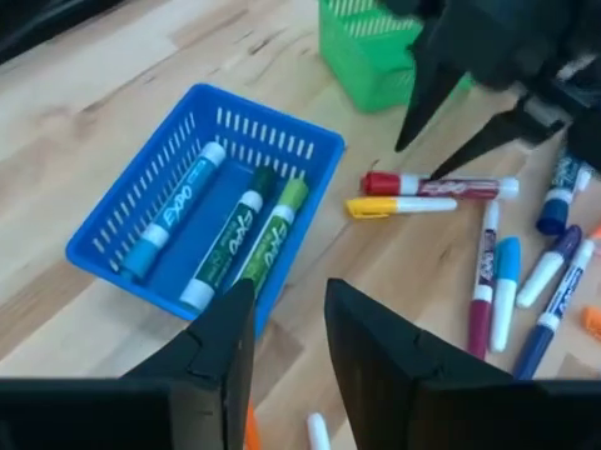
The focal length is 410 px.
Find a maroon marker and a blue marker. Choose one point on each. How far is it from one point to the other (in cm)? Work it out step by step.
Maroon marker: pixel (382, 183), depth ≈ 30.9 cm
Blue marker: pixel (140, 258), depth ≈ 26.0 cm
Difference across the image ≈ 17.8 cm
Depth difference = 30.9 - 26.0 = 4.9 cm
Straight-line distance = √(difference across the image² + depth difference²) = √(17.8² + 4.9²) = 18.5 cm
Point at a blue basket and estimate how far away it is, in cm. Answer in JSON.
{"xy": [266, 138], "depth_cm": 29.0}
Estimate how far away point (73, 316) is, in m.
0.258
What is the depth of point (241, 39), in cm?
39.8
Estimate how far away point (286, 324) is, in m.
0.264
